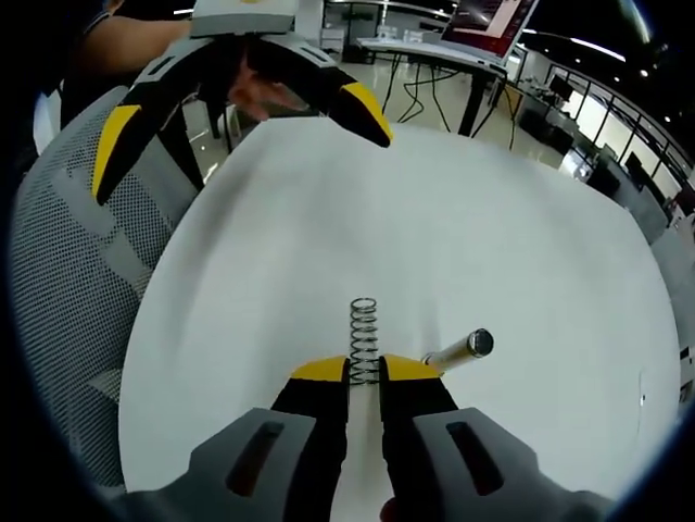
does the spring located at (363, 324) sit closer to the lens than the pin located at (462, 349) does no
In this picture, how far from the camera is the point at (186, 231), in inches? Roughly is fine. 7 in
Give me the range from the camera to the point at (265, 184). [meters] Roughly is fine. 0.21 m
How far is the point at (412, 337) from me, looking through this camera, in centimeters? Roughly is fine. 13 cm
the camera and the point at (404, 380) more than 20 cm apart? no
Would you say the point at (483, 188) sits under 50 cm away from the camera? yes
